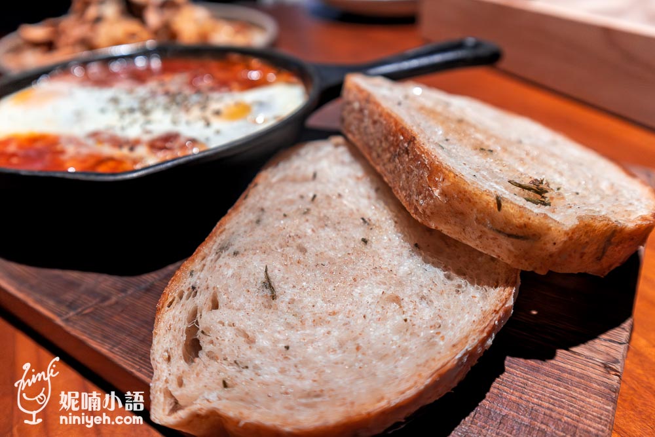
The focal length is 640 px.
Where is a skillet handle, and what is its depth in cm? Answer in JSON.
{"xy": [412, 63], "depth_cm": 30.3}
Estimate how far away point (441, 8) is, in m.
0.447
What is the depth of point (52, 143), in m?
0.275
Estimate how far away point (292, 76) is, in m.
0.324
